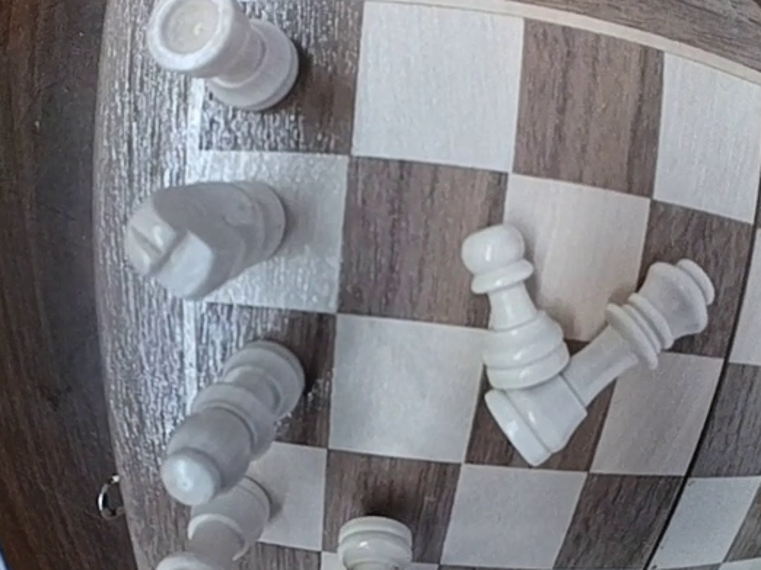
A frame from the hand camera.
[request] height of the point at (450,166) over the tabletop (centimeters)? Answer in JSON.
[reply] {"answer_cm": 2.6}
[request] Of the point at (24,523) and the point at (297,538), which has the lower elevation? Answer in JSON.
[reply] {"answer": "point at (24,523)"}
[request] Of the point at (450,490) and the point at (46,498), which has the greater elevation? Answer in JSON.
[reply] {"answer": "point at (450,490)"}
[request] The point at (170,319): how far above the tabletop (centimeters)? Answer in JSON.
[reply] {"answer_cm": 2.4}
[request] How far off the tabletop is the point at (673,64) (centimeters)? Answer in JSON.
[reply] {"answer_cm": 2.7}
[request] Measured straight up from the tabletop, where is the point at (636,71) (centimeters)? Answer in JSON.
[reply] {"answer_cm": 2.7}
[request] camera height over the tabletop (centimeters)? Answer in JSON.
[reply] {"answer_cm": 11.8}
